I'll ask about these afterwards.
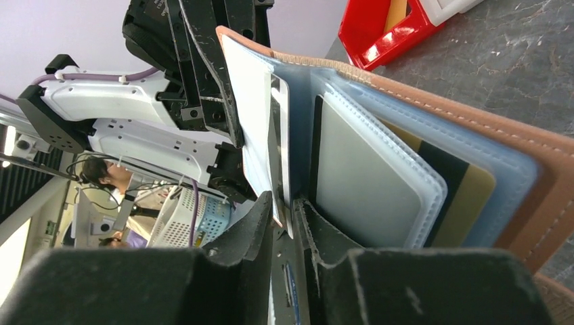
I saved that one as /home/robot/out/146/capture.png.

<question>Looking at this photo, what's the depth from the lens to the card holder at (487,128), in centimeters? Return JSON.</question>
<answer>{"result_cm": 6.7}</answer>
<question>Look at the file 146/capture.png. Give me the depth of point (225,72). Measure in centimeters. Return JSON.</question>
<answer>{"result_cm": 18.0}</answer>
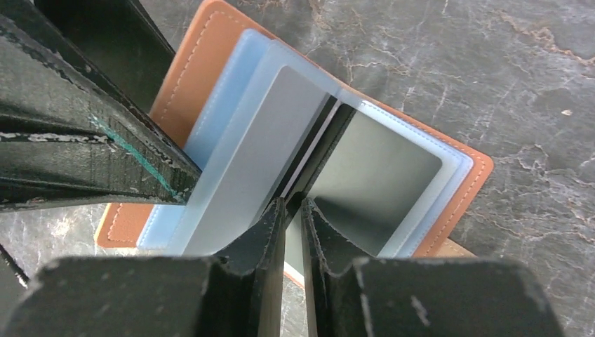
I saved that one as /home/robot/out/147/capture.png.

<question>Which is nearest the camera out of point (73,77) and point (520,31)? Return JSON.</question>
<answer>{"result": "point (73,77)"}</answer>
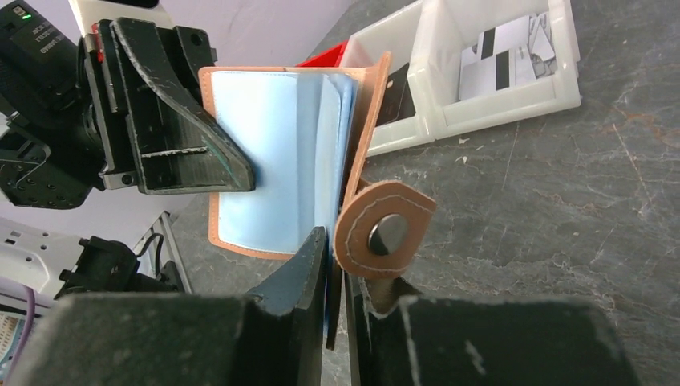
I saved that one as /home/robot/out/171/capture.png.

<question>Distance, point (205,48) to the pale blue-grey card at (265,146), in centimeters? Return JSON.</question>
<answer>{"result_cm": 9.8}</answer>
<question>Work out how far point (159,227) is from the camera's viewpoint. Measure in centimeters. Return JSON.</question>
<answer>{"result_cm": 73.8}</answer>
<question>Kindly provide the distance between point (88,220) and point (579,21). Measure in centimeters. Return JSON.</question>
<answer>{"result_cm": 86.1}</answer>
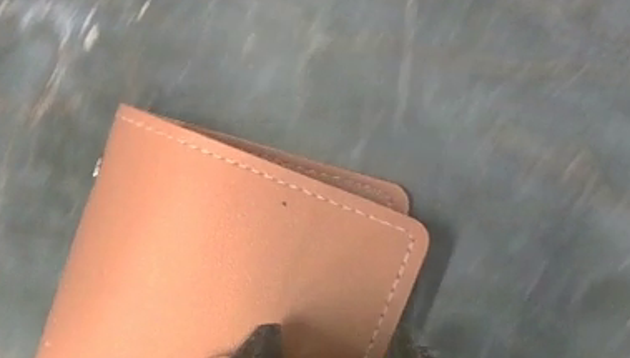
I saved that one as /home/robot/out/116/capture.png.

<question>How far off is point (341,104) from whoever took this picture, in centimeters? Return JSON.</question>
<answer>{"result_cm": 17.0}</answer>
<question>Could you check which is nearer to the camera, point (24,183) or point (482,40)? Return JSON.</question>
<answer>{"result": "point (482,40)"}</answer>
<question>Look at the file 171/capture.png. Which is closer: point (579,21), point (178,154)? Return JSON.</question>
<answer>{"result": "point (178,154)"}</answer>
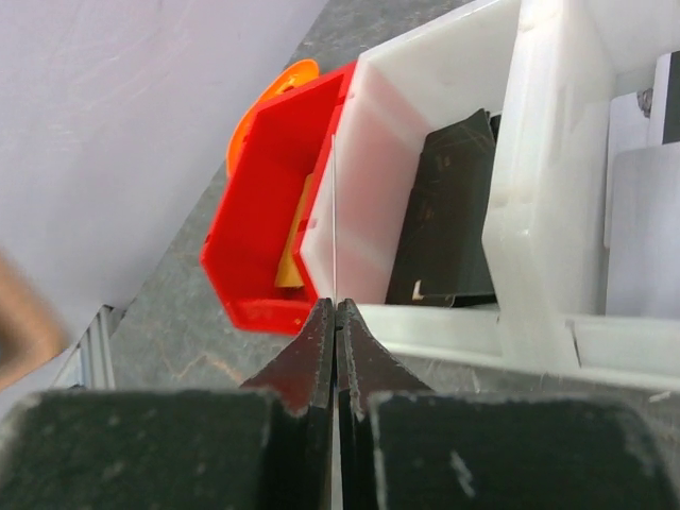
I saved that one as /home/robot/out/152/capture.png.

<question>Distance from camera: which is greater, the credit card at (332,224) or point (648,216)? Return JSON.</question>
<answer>{"result": "credit card at (332,224)"}</answer>
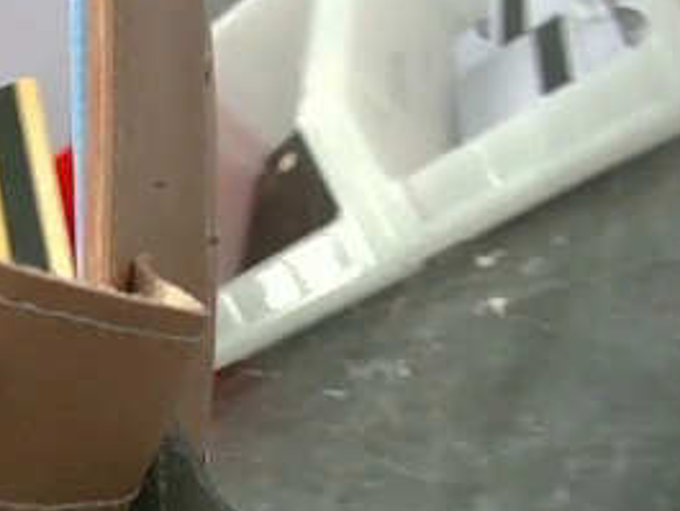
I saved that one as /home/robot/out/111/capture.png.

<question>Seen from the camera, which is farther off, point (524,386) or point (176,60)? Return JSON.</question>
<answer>{"result": "point (524,386)"}</answer>
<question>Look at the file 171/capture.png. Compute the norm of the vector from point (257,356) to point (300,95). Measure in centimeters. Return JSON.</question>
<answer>{"result_cm": 13.4}</answer>
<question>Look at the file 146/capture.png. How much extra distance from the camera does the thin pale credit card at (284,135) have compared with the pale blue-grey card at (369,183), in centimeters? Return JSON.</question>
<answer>{"result_cm": 2.5}</answer>
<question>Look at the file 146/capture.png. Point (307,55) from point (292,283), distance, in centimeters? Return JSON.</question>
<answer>{"result_cm": 55.3}</answer>
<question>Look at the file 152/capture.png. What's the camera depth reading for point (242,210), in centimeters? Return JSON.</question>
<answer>{"result_cm": 36.1}</answer>
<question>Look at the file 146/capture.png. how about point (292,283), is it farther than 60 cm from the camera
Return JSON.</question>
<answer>{"result": false}</answer>
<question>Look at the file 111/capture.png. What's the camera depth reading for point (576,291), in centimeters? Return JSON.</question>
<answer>{"result_cm": 38.4}</answer>
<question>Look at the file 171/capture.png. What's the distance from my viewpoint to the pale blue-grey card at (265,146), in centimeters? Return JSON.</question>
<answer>{"result_cm": 17.3}</answer>
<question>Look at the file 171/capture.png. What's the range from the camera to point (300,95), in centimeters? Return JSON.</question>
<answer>{"result_cm": 16.1}</answer>
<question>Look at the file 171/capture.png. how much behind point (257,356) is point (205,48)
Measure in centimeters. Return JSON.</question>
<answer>{"result_cm": 17.6}</answer>
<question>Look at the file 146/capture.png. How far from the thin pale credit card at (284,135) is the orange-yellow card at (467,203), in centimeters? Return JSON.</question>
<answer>{"result_cm": 6.4}</answer>
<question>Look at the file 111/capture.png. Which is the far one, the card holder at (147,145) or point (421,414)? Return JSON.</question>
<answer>{"result": "point (421,414)"}</answer>
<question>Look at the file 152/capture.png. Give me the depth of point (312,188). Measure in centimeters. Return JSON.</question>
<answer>{"result_cm": 27.2}</answer>
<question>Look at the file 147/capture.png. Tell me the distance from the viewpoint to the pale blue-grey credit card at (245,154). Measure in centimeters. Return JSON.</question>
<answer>{"result_cm": 12.7}</answer>
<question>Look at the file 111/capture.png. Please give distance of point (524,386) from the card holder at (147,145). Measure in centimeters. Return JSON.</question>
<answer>{"result_cm": 26.8}</answer>
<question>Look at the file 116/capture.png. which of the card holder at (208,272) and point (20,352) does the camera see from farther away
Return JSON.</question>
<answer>{"result": "point (20,352)"}</answer>
